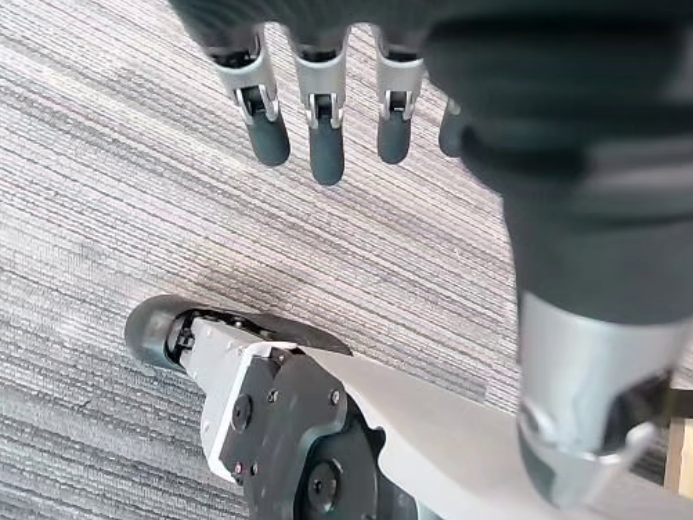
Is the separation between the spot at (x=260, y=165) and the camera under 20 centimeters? no
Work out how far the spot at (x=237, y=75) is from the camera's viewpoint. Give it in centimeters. 10.0
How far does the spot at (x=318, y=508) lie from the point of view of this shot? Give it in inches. 3.8
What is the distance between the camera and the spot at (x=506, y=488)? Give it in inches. 2.6
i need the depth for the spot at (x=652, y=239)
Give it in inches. 1.4
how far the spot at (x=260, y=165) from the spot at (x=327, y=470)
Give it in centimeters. 32.3
